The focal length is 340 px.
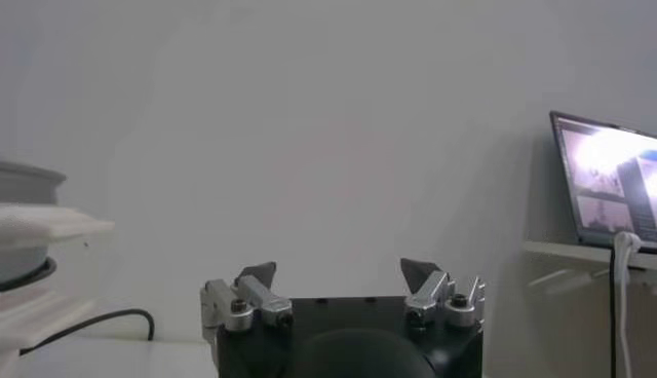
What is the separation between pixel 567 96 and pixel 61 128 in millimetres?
909

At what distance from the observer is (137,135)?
52.4cm

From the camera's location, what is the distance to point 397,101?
60.0 centimetres

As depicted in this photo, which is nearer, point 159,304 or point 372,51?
point 159,304

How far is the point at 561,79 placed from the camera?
680 mm

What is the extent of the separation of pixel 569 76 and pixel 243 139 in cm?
66.2

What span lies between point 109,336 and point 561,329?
2.418 ft

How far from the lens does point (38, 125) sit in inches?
19.60

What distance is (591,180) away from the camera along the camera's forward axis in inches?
24.17

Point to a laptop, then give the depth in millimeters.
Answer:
(605, 175), 627 millimeters

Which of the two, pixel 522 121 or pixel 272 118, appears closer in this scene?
pixel 272 118

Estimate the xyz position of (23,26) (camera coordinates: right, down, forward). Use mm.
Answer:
(-452, -247, 493)

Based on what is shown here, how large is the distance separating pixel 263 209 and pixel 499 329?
0.47 metres

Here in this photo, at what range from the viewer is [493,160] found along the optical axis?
24.75 inches

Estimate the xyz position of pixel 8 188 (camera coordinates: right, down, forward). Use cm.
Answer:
(-19.2, -0.4, 20.0)

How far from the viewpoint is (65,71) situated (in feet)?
1.66

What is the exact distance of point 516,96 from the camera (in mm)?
654
